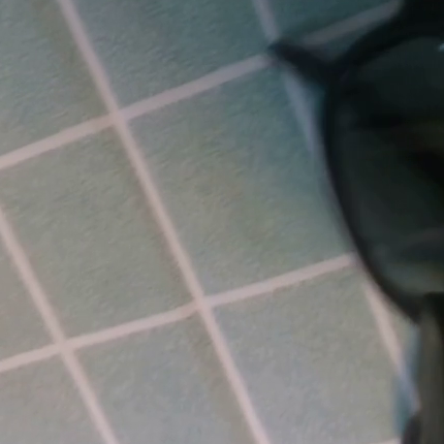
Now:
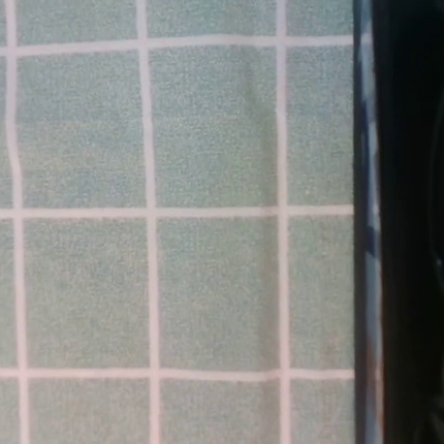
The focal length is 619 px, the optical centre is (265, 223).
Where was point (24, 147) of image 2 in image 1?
out of view
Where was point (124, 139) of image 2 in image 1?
out of view
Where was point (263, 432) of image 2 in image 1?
out of view
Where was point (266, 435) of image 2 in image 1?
out of view
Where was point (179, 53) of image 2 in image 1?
out of view
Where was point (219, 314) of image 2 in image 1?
out of view
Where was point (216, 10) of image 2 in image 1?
out of view
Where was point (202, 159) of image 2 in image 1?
out of view
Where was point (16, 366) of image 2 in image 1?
out of view
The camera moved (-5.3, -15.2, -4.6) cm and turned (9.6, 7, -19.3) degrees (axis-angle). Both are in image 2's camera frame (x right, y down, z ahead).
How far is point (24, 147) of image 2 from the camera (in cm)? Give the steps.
Same point in image 1: out of view, so can't triangulate
Depth ≈ 18.8 cm
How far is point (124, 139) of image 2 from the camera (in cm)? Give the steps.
Same point in image 1: out of view, so can't triangulate
Depth ≈ 18.6 cm
